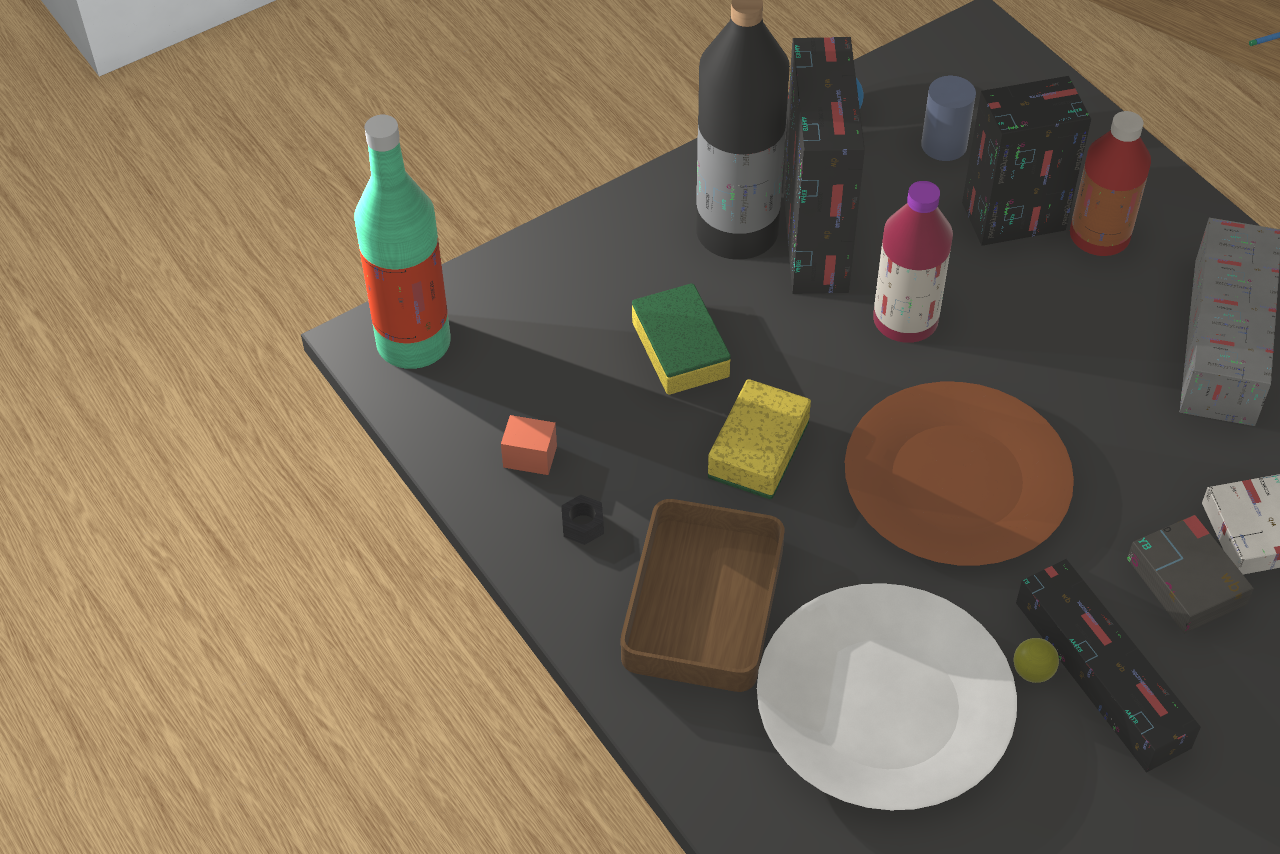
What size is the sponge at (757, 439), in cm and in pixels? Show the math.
Real span ~ 11.0 cm
Opposite edges: (735, 487), (781, 390)
Apparent span = sqrt((781 - 735)**2 + (487 - 390)**2) = 107 px
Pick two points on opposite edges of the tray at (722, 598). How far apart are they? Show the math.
Real span ~ 12.8 cm
Opposite edges: (635, 580), (770, 608)
Apparent span = sqrt((770 - 635)**2 + (608 - 580)**2) = 138 px
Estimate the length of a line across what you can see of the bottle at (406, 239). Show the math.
Real span ~ 7.5 cm
Opposite edges: (359, 248), (437, 234)
Apparent span = sqrt((437 - 359)**2 + (248 - 234)**2) = 79 px
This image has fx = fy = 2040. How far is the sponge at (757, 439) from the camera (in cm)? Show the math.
Distance from the camera = focal length * real span / apparent span = 2040 * 11.0 / 107 = 209.7 cm
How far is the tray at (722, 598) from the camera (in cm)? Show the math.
Distance from the camera = focal length * real span / apparent span = 2040 * 12.8 / 138 = 189.2 cm
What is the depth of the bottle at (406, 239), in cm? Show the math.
Distance from the camera = focal length * real span / apparent span = 2040 * 7.5 / 79 = 193.7 cm
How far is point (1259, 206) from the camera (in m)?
3.136
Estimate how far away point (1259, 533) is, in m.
1.897
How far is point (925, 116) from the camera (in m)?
2.211
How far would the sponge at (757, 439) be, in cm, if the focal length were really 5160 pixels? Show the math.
Distance from the camera = focal length * real span / apparent span = 5160 * 11.0 / 107 = 530.5 cm
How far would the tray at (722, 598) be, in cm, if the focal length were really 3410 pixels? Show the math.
Distance from the camera = focal length * real span / apparent span = 3410 * 12.8 / 138 = 316.3 cm
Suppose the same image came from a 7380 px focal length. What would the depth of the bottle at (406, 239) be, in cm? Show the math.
Distance from the camera = focal length * real span / apparent span = 7380 * 7.5 / 79 = 700.6 cm
